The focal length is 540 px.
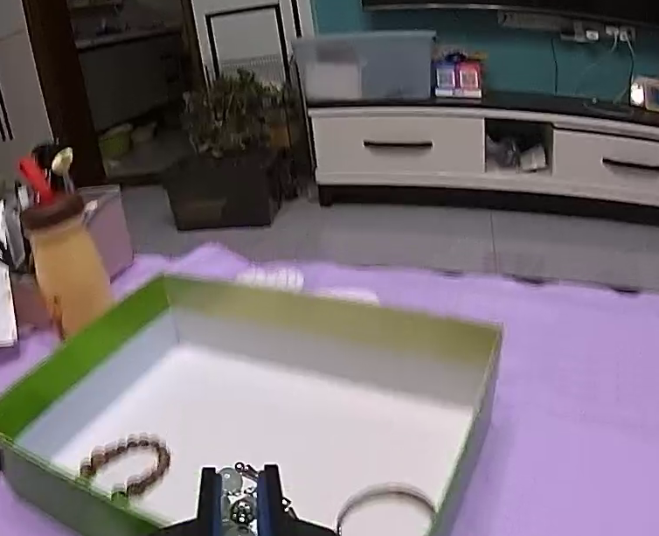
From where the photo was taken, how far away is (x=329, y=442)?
344 millimetres

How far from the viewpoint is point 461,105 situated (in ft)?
5.631

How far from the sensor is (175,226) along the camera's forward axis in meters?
2.000

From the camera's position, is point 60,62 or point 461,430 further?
point 60,62

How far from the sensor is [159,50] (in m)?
3.549

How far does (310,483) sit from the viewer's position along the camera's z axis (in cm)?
31.2

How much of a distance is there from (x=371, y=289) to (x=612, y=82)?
1824mm

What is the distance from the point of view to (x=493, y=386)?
0.311 m

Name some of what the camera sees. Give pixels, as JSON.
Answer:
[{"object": "brown bead bracelet", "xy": [128, 458]}, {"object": "silver bangle", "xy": [382, 522]}]

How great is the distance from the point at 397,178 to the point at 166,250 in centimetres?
84.4

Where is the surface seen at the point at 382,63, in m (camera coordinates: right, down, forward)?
(0.197, -0.699, 1.746)

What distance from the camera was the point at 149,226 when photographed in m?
2.039

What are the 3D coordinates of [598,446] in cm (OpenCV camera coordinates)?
(18.8, 11.2, 32.1)

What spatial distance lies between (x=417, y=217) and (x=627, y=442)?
1575mm

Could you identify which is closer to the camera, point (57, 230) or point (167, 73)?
point (57, 230)

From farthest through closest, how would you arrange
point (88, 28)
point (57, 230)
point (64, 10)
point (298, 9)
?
1. point (88, 28)
2. point (64, 10)
3. point (298, 9)
4. point (57, 230)

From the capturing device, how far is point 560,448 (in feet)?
1.061

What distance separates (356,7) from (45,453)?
6.559 ft
